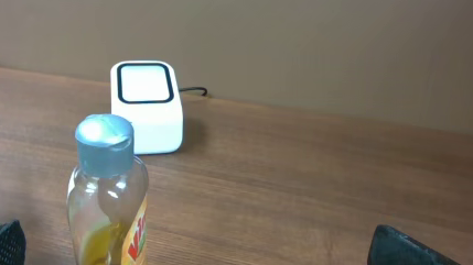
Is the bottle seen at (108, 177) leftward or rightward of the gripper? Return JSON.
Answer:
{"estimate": "left"}
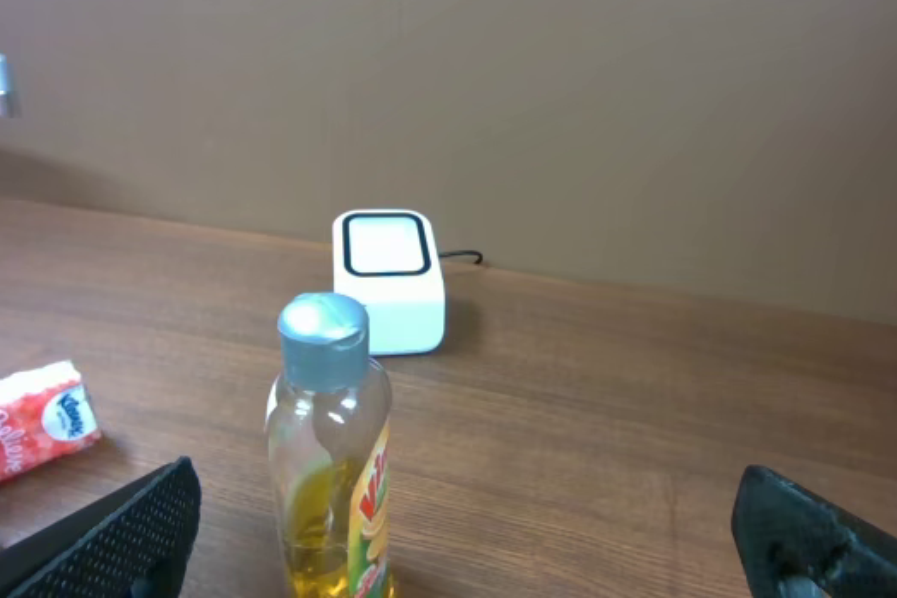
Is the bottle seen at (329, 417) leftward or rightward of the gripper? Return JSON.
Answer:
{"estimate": "left"}
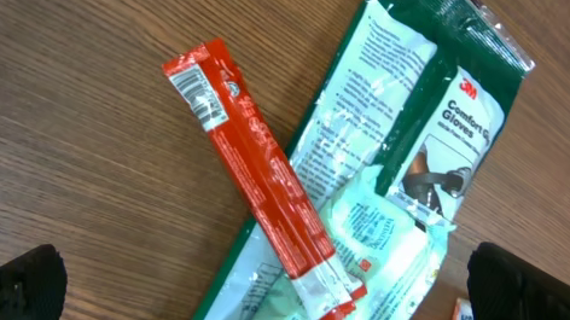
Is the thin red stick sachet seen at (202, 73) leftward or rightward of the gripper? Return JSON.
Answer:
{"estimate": "left"}
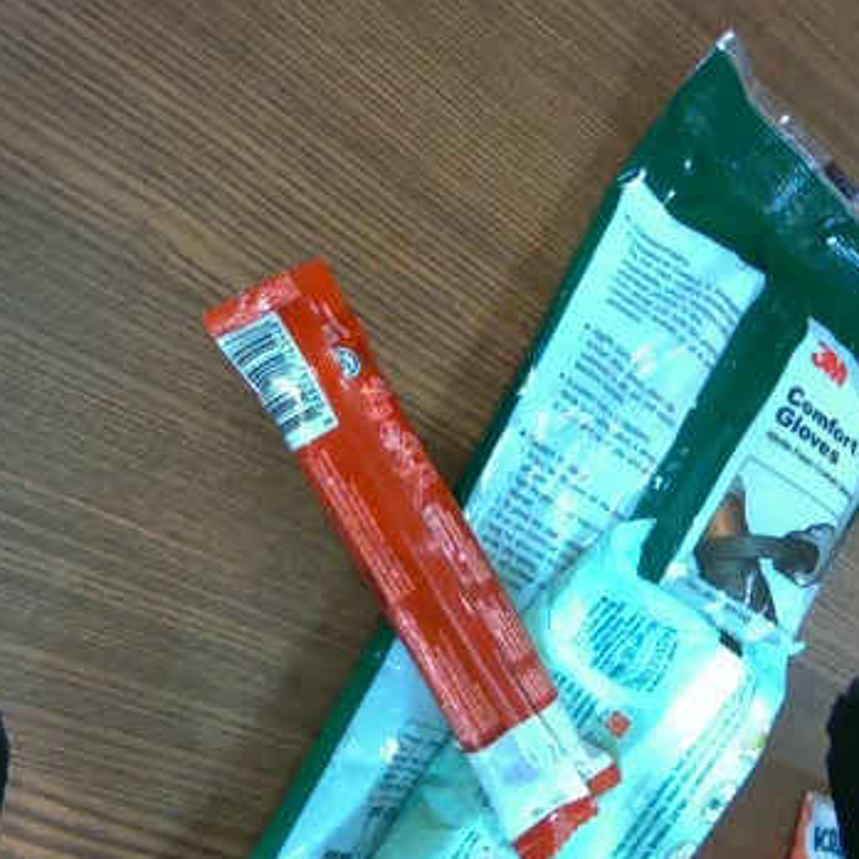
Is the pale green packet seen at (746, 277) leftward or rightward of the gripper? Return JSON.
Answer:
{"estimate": "right"}
